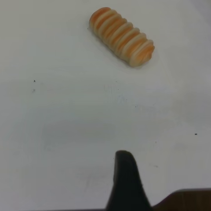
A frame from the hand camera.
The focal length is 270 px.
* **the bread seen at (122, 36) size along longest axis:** 14.7 cm.
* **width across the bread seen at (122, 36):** 6.2 cm.
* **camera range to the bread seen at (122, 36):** 50.1 cm.
